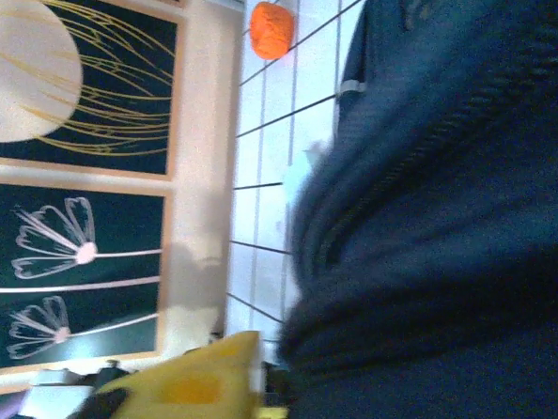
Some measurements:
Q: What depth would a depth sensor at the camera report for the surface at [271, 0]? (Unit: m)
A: 0.624
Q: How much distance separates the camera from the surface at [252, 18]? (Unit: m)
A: 0.541
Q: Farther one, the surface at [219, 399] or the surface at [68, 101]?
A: surface at [68, 101]
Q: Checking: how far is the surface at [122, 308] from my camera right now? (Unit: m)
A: 0.698
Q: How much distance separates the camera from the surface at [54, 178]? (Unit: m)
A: 0.644
